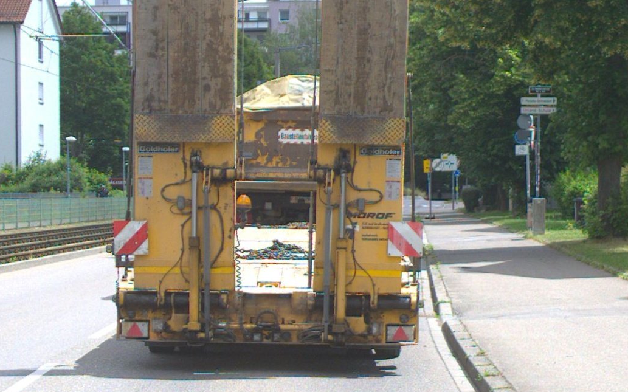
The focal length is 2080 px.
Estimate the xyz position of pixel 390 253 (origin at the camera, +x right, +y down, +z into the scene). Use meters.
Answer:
(0.62, 0.46, 16.78)

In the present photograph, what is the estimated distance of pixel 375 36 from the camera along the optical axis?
1670 centimetres

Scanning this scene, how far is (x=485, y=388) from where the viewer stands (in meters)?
16.3

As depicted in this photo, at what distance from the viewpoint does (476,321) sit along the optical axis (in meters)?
21.9

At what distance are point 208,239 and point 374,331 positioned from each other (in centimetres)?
153

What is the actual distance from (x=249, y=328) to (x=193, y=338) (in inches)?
19.3

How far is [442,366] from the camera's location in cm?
1774

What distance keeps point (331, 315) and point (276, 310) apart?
0.46m

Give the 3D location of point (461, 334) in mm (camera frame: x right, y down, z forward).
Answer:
(1531, 1429, 21594)

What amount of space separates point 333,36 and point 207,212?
172 cm

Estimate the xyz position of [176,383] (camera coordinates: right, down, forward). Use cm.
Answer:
(-108, 146, 1631)

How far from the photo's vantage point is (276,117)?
27886 millimetres

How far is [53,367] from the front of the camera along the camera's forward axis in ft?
56.1

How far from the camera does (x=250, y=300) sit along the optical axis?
16988 millimetres

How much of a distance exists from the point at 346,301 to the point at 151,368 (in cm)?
177

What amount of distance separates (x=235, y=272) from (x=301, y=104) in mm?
11195

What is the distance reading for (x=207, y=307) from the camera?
54.8ft

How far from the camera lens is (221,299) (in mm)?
16833
